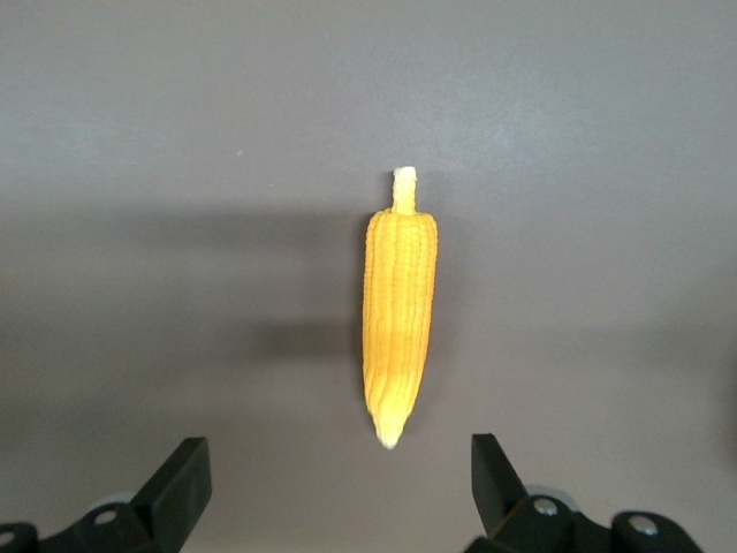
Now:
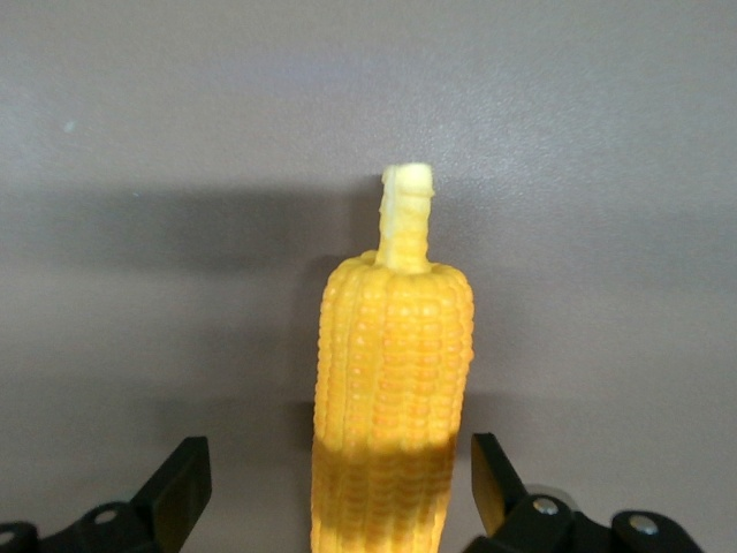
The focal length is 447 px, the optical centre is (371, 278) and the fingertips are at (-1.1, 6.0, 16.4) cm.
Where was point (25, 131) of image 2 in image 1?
[217, 159]
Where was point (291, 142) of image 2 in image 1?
[349, 156]
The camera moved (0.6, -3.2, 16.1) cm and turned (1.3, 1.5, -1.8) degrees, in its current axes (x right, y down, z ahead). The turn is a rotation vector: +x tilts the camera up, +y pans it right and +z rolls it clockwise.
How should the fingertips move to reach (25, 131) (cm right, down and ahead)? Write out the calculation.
Same point in image 1: (217, 159)
Lens distortion: small
With the camera's turn undone = (217, 159) rotated by (-1.3, -1.5, 1.8) degrees = (208, 164)
Shift in x = 208 - 25 = 183 px
Pixels from centre = 208 - 371 = -163 px
Depth = (focal length * move right - pixels from centre * move ahead) / shift = (447 * 0.6 - (-163) * 16.1) / 183 = (268.2 - (-2624.3)) / 183 = 2892.5 / 183 = 15.8 cm
Right of the camera ~ -12.4 cm
Down from the camera ~ -5.2 cm
From the fingertips = (right, down, depth) - fingertips = (-12.4, -5.2, 15.8) - (-1.1, 6.0, 16.4) = (-11.3, -11.2, -0.6) cm
Would the fingertips close on that exact spot? no
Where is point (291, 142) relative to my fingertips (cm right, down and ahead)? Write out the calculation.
Same point in image 1: (349, 156)
Lens distortion: small
With the camera's turn undone = (349, 156) rotated by (-1.3, -1.5, 1.8) degrees = (341, 166)
Shift in x = 341 - 291 = 50 px
Pixels from centre = 341 - 371 = -30 px
Depth = (focal length * move right - pixels from centre * move ahead) / shift = (447 * 0.6 - (-30) * 16.1) / 50 = (268.2 - (-483)) / 50 = 751.2 / 50 = 15.0 cm
Right of the camera = (x - centre x) * depth / focal length = (291 - 371) * 15.0 / 447 = -2.7 cm
Down from the camera = (y - centre y) * depth / focal length = (142 - 278) * 15.0 / 447 = -4.6 cm
From the fingertips = (right, down, depth) - fingertips = (-2.7, -4.6, 15.0) - (-1.1, 6.0, 16.4) = (-1.6, -10.6, -1.4) cm
Would the fingertips close on that exact spot? no
